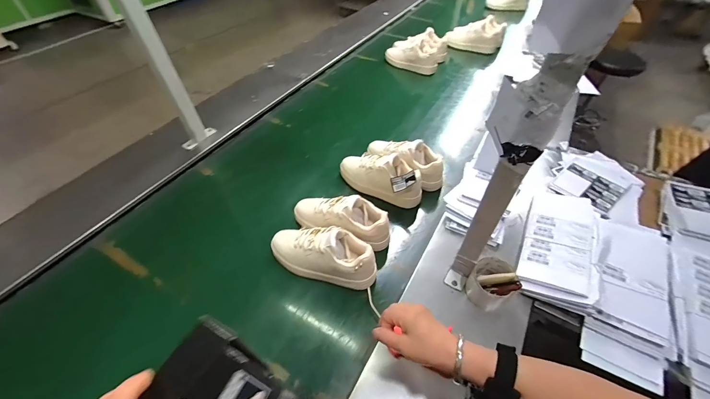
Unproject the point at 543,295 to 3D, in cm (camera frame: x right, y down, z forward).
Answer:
(37.5, 19.0, 60.0)

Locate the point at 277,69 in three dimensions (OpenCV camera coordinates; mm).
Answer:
(-335, -564, 1307)

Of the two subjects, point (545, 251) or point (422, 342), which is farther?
point (545, 251)

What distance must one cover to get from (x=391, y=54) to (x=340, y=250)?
1020 millimetres

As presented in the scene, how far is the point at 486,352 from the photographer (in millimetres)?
369

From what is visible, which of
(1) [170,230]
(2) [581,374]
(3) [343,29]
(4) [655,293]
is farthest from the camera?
(3) [343,29]

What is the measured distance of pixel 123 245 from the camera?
2.519 feet

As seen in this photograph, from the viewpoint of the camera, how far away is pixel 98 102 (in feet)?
7.150

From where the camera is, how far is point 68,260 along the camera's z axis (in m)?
0.733

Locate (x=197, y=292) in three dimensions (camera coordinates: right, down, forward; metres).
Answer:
(-0.352, 0.209, 0.677)

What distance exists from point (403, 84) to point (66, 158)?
2.354 meters

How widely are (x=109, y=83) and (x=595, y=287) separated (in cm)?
291.1

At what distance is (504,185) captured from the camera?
445 mm

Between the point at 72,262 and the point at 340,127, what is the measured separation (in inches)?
32.53

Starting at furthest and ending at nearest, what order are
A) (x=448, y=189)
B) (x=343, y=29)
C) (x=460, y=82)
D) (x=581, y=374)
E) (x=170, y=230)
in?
(x=343, y=29) > (x=460, y=82) > (x=448, y=189) > (x=170, y=230) > (x=581, y=374)

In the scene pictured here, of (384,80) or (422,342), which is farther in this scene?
(384,80)

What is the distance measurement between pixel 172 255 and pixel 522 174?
0.768 metres

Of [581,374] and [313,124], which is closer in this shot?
[581,374]

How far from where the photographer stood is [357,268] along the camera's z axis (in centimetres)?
61.5

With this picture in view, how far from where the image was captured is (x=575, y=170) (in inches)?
33.77

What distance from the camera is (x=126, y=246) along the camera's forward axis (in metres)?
0.767

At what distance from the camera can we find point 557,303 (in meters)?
0.596

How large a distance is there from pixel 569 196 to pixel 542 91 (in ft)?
1.937
